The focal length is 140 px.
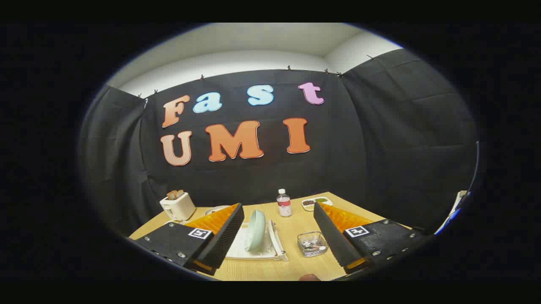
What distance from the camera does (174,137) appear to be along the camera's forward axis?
0.73 metres

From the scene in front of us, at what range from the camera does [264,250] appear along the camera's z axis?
13.59 inches

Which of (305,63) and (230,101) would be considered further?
(305,63)

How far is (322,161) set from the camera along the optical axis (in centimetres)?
84.9

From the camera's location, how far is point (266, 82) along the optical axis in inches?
30.98

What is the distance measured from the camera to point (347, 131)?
85.0 centimetres

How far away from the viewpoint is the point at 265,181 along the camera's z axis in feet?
2.65

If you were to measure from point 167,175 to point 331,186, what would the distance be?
1.14 metres

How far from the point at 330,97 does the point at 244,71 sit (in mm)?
638

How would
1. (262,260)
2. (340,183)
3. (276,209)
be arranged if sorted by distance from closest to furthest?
(262,260), (276,209), (340,183)

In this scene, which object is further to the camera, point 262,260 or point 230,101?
point 230,101

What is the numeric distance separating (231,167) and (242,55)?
1.11m

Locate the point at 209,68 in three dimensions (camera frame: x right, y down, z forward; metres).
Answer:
(-0.544, -0.860, 0.834)

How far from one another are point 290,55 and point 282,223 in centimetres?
151.8

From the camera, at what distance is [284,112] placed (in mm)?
806

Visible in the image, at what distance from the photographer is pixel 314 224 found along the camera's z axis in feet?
1.61

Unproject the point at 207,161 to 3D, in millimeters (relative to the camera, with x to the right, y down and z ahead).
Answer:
(-402, 25, 767)

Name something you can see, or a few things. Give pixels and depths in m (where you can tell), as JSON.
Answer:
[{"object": "worktop", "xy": [291, 228], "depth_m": 0.491}, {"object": "plate", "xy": [255, 224]}, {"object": "toaster", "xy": [178, 205], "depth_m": 0.503}, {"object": "basket", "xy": [312, 243], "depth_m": 0.322}, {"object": "bottle", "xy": [284, 202], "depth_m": 0.570}, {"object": "dish rack", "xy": [277, 242]}]
